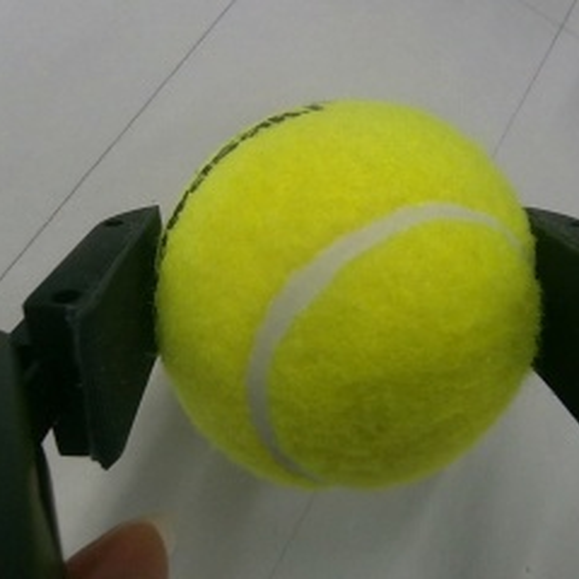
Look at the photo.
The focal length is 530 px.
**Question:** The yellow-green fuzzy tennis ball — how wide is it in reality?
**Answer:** 6.3 cm

